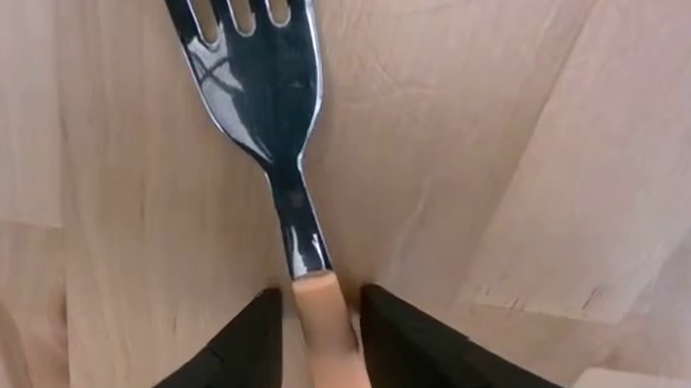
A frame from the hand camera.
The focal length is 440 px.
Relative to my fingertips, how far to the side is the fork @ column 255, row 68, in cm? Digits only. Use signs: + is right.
-1.5
